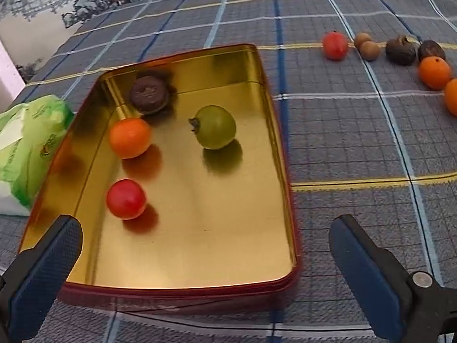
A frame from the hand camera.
Given the dark brown fruit at 401,51, is the orange fruit at 131,133 left or right of it in the image?
=> left
what sideways direction should the red fruit at 126,199 move in to be centred in the image horizontally?
=> right
Considering the gripper fingers open to 0.02m, is the orange fruit at 131,133 too wide to fit between them? Yes or no?
=> yes
Which way in the image, up or down, should the robot move the dark brown fruit at 401,51 to put it at the red fruit at 126,199?
=> down
is the orange fruit at 131,133 down or up from the red fruit at 126,199 in the photo? one word answer
=> up
